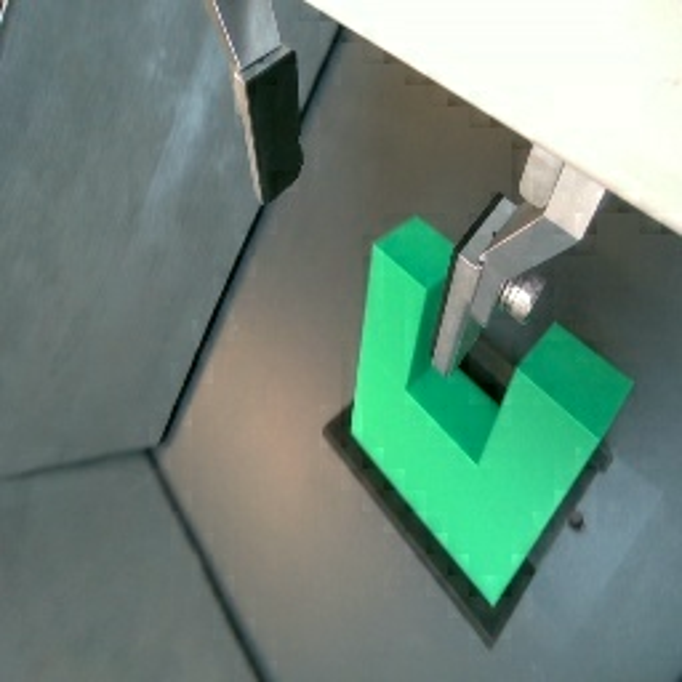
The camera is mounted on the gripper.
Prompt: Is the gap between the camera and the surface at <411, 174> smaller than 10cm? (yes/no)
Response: no

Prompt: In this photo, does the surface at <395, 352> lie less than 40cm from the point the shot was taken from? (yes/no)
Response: yes

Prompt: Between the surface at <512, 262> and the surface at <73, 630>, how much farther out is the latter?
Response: Measured from the camera, the surface at <73, 630> sits behind the surface at <512, 262> by 20.5cm.

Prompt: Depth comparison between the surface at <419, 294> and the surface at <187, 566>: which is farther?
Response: Between the surface at <419, 294> and the surface at <187, 566>, the more distant from the lens is the surface at <187, 566>.

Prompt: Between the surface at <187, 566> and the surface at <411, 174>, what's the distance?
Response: A string stretched from the surface at <187, 566> to the surface at <411, 174> would measure 28.2cm.

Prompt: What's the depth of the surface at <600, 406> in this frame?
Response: The scene depth at the surface at <600, 406> is 13.6cm.

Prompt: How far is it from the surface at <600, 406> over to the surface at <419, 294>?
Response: A straight line from the surface at <600, 406> to the surface at <419, 294> would be 6.9cm long.

